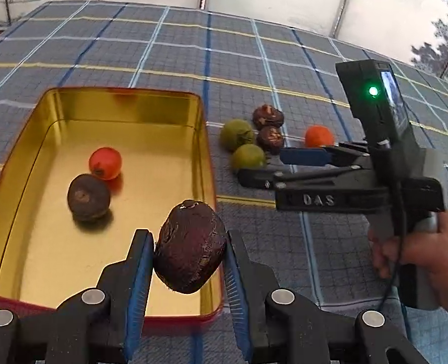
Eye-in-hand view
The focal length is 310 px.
Question: Say which is nearer to the lens: the small red fruit at <105, 163> or pixel <438, 189>. Tell me briefly.
Answer: Pixel <438, 189> is closer.

Question: How do the dark brown fruit at <89, 196> and pixel <319, 230> compare, which is closer to the camera? Tell me briefly.
Answer: Pretty sure it's the dark brown fruit at <89, 196>.

Question: Between the dark brown fruit at <89, 196> and the small red fruit at <105, 163>, what's the distance? Tell me briefly.
Answer: Somewhere around 1.5 inches.

